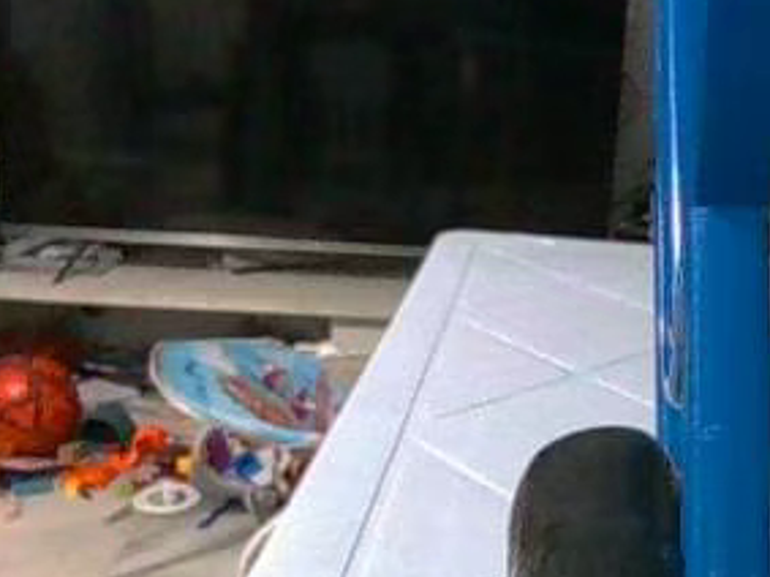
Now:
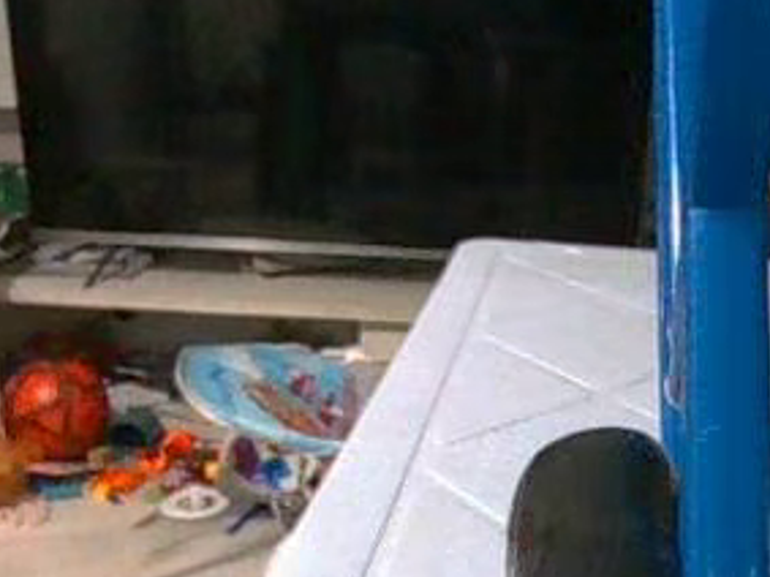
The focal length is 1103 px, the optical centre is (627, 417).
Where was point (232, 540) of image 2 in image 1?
[205, 534]
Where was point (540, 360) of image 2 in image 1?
[519, 343]
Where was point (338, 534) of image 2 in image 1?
[336, 497]
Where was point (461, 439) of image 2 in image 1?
[448, 413]
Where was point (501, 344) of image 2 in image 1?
[482, 328]
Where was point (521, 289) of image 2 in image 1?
[498, 278]
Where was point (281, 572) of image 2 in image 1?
[285, 530]
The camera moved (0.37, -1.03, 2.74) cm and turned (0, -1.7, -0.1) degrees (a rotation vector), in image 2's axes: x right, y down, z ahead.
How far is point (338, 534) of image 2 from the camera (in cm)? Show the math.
Match in image 1: (336, 497)
Lens distortion: small
With the camera's turn undone = (336, 497) rotated by (0, 1.7, 0.1) degrees = (371, 496)
Parallax in y = 496 - 534 = -38 px
Pixels from centre = 496 - 417 = 79 px
Depth = (focal length · move down - pixels from centre · move ahead) / parallax = (1103 · (-1.03) - 79 · 2.74) / (-38) = (-1136.09 - 216.46) / (-38) = -1352.55 / (-38) = 35.6 cm
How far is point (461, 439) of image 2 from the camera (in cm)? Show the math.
Match in image 1: (448, 413)
Lens distortion: small
With the camera's turn undone = (448, 413) rotated by (0, 1.7, 0.1) degrees = (481, 413)
Parallax in y = 413 - 439 = -26 px
Pixels from centre = 413 - 417 = -4 px
Depth = (focal length · move down - pixels from centre · move ahead) / parallax = (1103 · (-1.03) - (-4) · 2.74) / (-26) = (-1136.09 - (-10.96)) / (-26) = -1125.13 / (-26) = 43.3 cm
